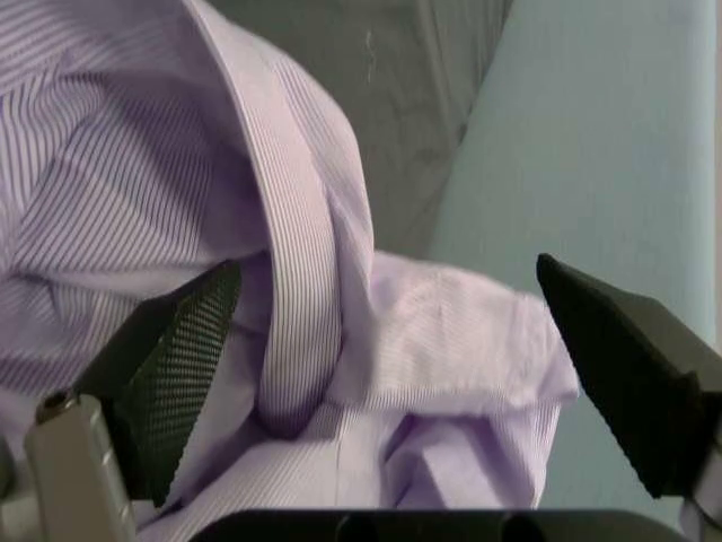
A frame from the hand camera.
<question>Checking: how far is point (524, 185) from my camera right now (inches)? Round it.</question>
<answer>23 in</answer>
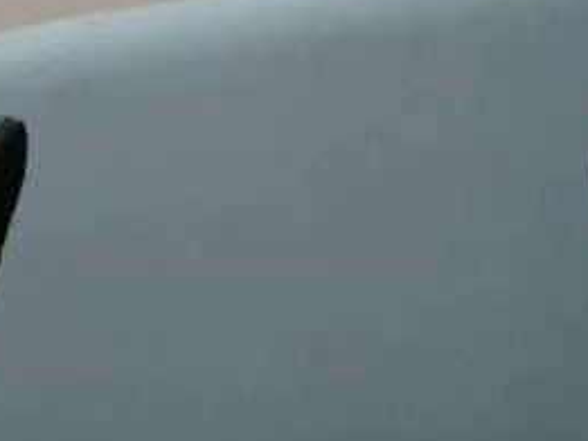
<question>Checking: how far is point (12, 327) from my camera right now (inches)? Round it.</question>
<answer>31 in</answer>
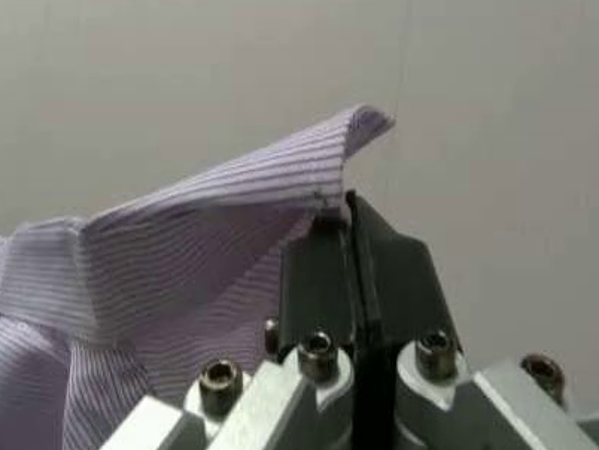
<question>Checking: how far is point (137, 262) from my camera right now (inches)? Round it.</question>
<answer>6 in</answer>
